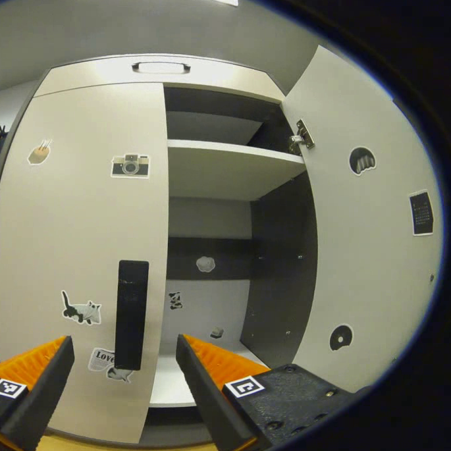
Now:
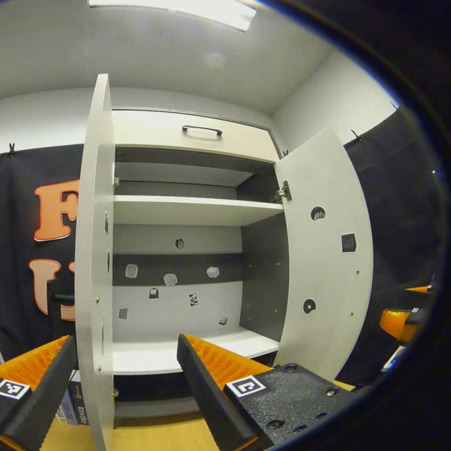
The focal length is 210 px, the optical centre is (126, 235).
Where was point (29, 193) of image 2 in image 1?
hidden
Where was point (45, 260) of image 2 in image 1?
hidden
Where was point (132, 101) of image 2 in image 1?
hidden
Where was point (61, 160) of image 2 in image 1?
hidden
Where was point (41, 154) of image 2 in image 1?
hidden
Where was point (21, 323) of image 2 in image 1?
out of view
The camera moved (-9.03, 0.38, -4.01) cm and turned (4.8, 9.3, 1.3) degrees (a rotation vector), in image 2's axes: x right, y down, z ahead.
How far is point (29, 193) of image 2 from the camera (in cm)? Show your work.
Same point in image 1: hidden, so can't triangulate
Depth by eye ≈ 40.1 cm
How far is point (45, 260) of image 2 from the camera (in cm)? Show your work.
Same point in image 1: hidden, so can't triangulate
Depth by eye ≈ 38.2 cm
